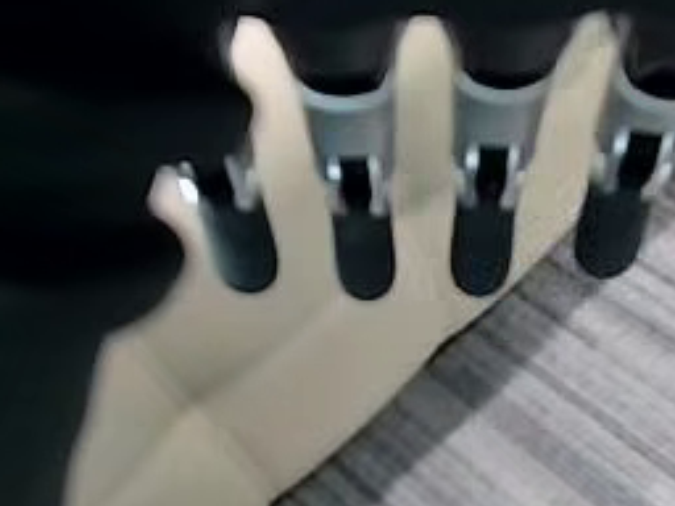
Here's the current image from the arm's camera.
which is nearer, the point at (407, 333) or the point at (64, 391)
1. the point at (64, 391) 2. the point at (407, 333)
1
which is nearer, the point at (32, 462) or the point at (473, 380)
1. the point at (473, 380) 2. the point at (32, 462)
2
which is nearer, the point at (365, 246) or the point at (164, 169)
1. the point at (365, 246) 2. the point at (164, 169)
2
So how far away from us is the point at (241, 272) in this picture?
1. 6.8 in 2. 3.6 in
1
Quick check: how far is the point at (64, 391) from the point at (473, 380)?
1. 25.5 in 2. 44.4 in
1
